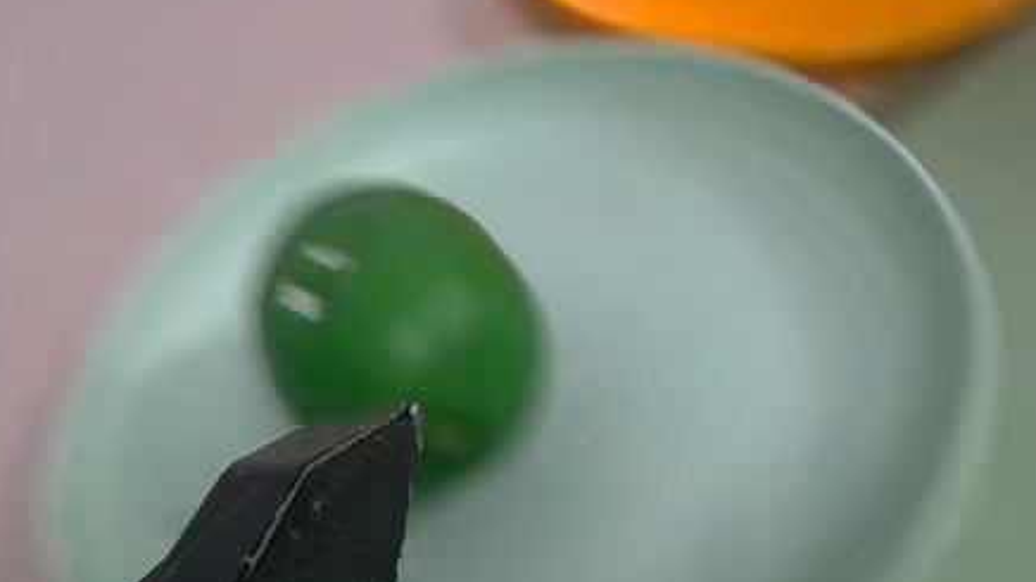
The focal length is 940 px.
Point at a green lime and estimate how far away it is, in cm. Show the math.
Location: (395, 302)
Endpoints: (273, 258), (531, 396)
Size in pixels = √((531 − 273)² + (396 − 258)²) = 293 px
True size ≈ 5.6 cm
Distance = focal length × true size ÷ size in pixels = 940 × 5.6 ÷ 293 = 18.0 cm
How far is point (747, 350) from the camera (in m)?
0.215
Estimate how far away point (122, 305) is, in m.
0.226
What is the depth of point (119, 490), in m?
0.200
